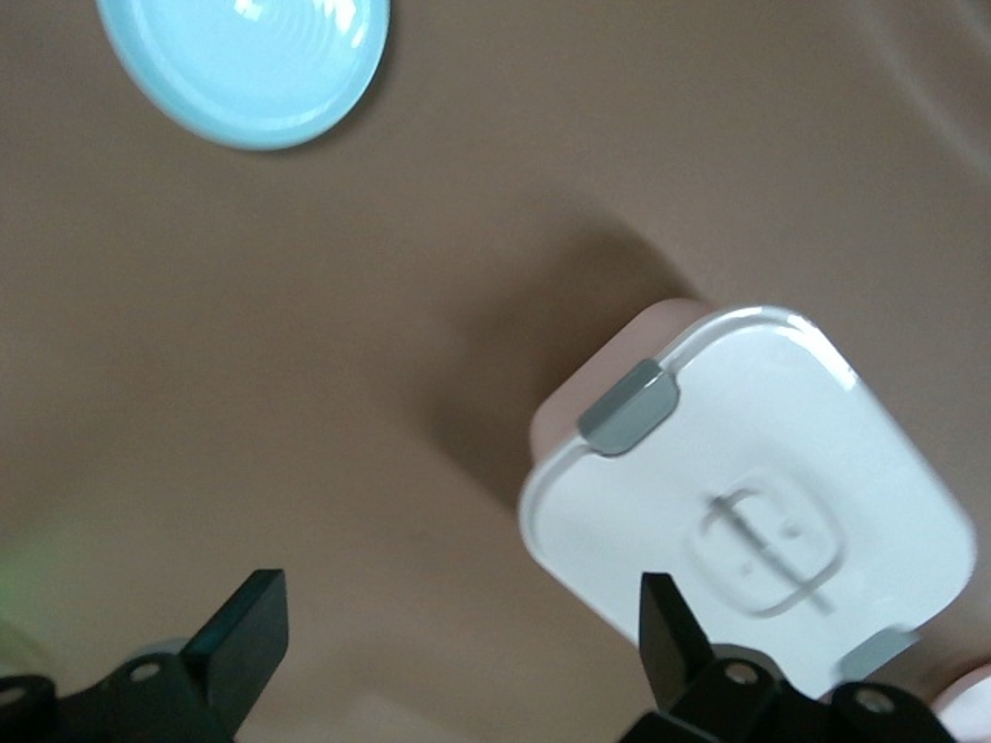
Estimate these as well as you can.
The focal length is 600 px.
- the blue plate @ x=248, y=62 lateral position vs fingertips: Left: 17 centimeters.
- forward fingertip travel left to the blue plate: 28 centimeters.
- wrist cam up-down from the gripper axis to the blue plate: Up: 26 centimeters.
